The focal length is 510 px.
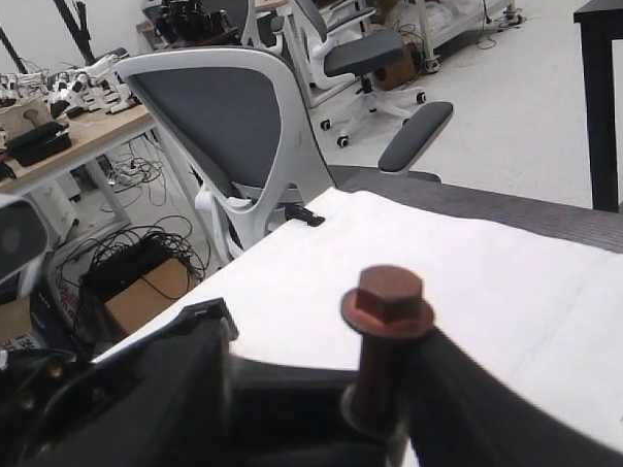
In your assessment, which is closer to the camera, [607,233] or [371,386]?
[371,386]

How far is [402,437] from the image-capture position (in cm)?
11.8

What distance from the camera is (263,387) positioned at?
139mm

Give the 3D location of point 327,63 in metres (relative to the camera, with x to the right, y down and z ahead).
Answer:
(0.085, -0.908, 2.670)

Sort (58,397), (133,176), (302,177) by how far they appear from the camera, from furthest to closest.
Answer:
(133,176) > (302,177) > (58,397)

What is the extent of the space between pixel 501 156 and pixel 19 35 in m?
3.282

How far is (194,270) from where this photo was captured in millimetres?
2053

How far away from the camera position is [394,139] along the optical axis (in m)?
1.087

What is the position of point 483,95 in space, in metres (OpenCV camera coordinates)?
(0.939, -0.756, 2.752)

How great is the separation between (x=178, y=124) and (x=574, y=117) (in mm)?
1826

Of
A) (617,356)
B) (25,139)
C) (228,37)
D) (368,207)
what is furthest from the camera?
(228,37)

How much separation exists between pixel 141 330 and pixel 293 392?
21.59 inches

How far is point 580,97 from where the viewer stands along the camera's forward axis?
2374mm

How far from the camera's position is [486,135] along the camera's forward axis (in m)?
2.350

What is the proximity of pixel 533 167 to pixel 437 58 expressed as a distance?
1653 millimetres

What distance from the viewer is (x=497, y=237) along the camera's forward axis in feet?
1.879

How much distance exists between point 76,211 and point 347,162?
177.0 centimetres

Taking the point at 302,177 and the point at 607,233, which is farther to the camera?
the point at 302,177

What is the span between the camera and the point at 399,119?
2.797 metres

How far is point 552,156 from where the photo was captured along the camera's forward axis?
2.030 metres

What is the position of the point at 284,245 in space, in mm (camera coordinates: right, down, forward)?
(-38, 17, 700)

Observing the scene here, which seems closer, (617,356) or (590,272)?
(617,356)

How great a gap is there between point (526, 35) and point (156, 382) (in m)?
3.807
